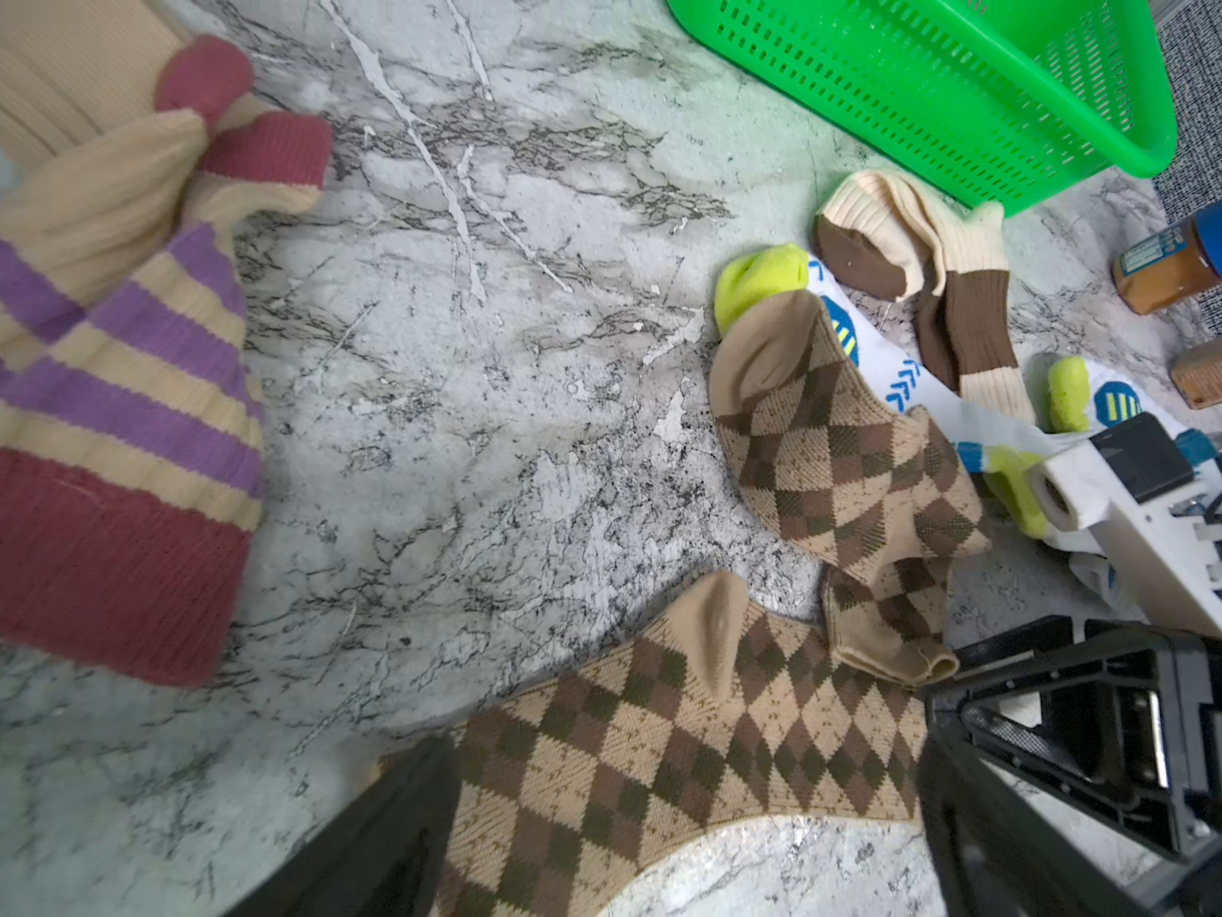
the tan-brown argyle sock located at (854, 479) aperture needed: 70 millimetres
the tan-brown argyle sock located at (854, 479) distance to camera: 210 millimetres
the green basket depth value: 300 millimetres
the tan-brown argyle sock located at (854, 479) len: 137 millimetres
